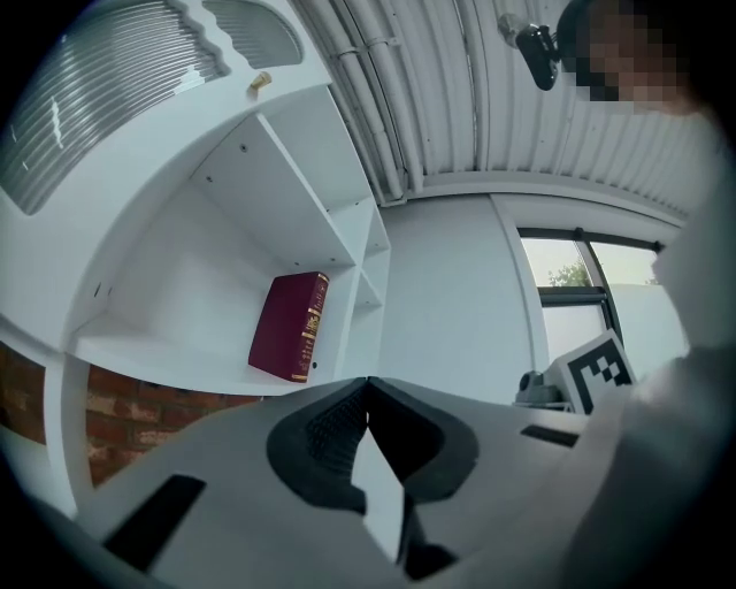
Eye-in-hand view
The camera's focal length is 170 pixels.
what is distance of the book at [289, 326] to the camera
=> 33.0 centimetres
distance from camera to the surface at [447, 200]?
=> 133.2 centimetres
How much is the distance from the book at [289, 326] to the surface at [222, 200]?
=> 31.5 centimetres
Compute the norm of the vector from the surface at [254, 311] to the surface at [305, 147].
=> 51.8 centimetres
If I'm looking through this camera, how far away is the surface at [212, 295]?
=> 30.6 centimetres
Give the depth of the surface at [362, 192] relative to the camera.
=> 58.4 centimetres
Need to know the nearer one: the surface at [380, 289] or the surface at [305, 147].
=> the surface at [305, 147]
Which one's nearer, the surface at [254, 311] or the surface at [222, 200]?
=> the surface at [222, 200]
